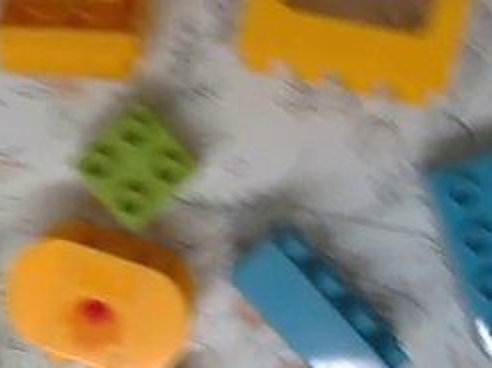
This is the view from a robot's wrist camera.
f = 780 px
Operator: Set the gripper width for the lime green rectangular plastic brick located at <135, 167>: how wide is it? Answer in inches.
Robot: 1.3 in
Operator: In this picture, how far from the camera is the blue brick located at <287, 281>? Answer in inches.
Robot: 9.6 in
